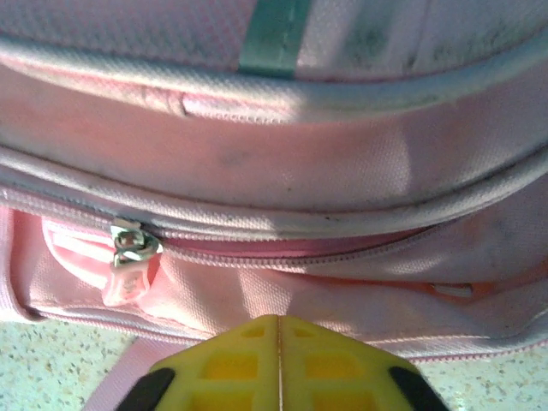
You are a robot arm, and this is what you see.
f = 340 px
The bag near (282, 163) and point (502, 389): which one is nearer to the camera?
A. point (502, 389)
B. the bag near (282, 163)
B
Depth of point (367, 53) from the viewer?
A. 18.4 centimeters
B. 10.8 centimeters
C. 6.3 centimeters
C
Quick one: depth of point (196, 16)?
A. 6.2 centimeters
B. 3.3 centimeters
A
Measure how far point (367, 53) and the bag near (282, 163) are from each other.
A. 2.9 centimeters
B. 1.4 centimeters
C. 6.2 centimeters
A
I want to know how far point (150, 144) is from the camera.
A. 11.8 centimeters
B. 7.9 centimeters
B
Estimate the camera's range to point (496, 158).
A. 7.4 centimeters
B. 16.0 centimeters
A
